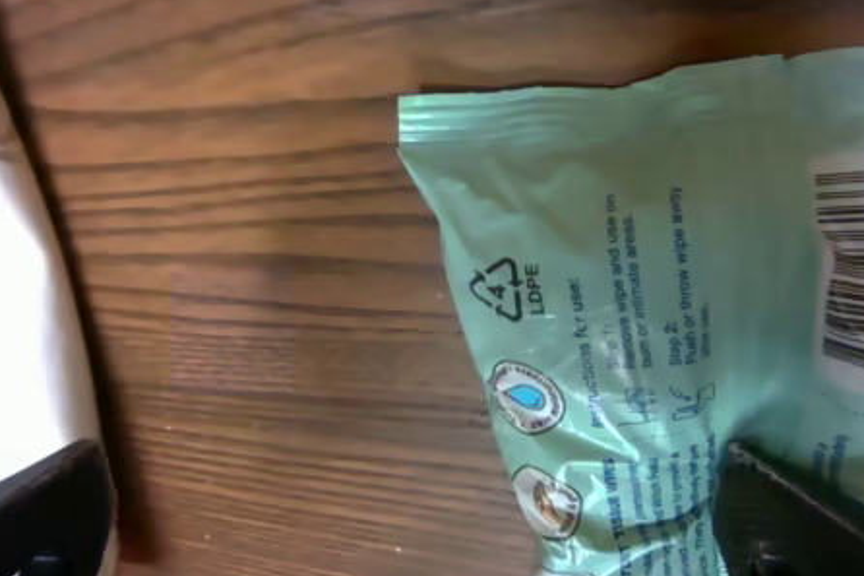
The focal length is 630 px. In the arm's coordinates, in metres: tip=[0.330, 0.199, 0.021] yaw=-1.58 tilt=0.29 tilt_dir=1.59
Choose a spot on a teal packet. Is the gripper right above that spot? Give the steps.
Teal packet: pixel (742, 247)
Where the gripper would land: (460, 357)
Offset right in the picture ≈ 0.043 m
Offset up in the picture ≈ 0.033 m
Picture right, in the arm's axes = (cos(yaw), sin(yaw)) = (cos(-1.58), sin(-1.58)) = (-0.009, -1.000)
Picture up, in the arm's axes = (-sin(yaw), cos(yaw)) = (1.000, -0.009)
Move = offset right × picture right + offset up × picture up = 0.043 × (-0.009, -1.000) + 0.033 × (1.000, -0.009) = (0.033, -0.043) m
Goal = tip + move = (0.330, 0.199) + (0.033, -0.043) = (0.363, 0.156) m
Distance to move = √(0.033² + (-0.043)²) = 0.054 m
Lined up (within 0.02 m)? 0.054 ≥ 0.02, so no
